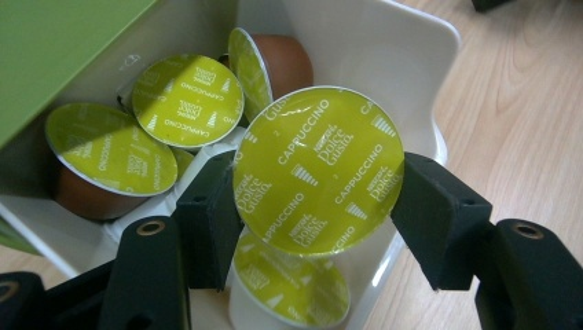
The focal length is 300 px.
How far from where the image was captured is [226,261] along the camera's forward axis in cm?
8.0

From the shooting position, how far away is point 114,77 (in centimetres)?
14.0

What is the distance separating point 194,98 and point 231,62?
3.0 cm

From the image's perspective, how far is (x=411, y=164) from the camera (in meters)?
0.089

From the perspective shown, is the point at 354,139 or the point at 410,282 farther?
the point at 410,282

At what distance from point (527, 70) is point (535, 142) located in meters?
0.064

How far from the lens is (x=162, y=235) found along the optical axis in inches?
2.58

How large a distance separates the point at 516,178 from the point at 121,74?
24.1cm

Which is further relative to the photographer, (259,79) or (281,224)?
(259,79)

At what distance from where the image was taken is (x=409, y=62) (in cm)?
13.5

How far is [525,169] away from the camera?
0.646 feet

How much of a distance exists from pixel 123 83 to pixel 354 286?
14.3 centimetres

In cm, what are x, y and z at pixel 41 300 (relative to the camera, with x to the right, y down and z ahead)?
(-4.7, 2.5, 5.6)

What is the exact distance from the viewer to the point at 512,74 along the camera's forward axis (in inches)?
8.98

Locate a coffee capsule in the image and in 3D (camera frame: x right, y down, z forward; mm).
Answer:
(316, 168), at (7, 1, 88)

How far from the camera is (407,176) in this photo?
0.091 meters

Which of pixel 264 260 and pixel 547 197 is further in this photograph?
pixel 547 197

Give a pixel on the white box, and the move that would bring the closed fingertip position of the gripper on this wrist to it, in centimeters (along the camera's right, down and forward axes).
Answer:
[413, 41], offset (4.2, -6.0, 1.3)

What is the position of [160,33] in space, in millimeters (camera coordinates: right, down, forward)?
(-65, -65, 146)
